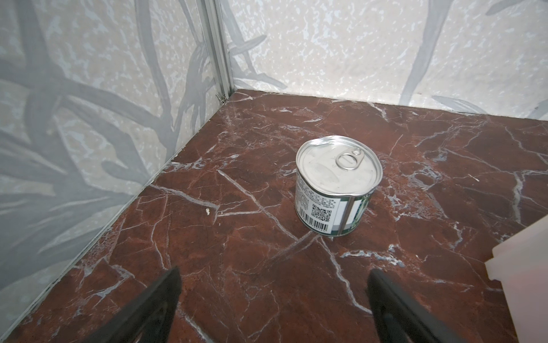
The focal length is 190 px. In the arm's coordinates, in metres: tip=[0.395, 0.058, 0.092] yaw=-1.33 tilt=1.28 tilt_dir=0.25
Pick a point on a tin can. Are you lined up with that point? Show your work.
Tin can: pixel (339, 168)
Going straight down, the gripper lands at: (277, 322)
Gap right in the image ≈ 0.063 m
Gap up in the image ≈ 0.096 m
Image right, in the arm's axes = (cos(yaw), sin(yaw)) = (cos(-1.33), sin(-1.33)) = (0.238, -0.971)
Image up, in the arm's axes = (-sin(yaw), cos(yaw)) = (0.971, 0.238)
Move = gap right × image right + gap up × image up = 0.063 × (0.238, -0.971) + 0.096 × (0.971, 0.238) = (0.108, -0.038) m
Goal = tip + move = (0.395, 0.058) + (0.108, -0.038) = (0.503, 0.020) m
Distance to move = √(0.108² + (-0.038)²) = 0.114 m
Lined up (within 0.02 m)? 0.114 ≥ 0.02, so no
